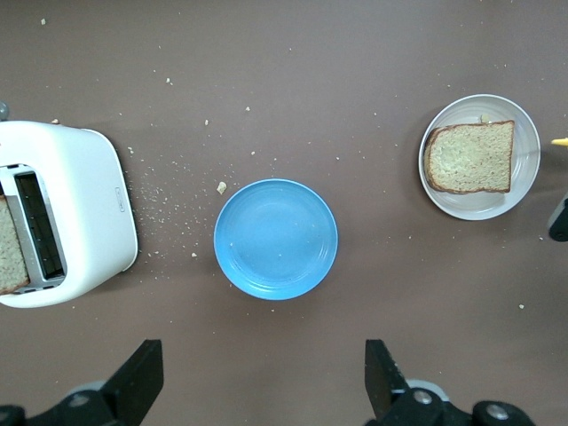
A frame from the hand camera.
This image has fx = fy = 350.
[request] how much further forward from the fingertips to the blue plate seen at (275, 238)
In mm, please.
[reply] 406
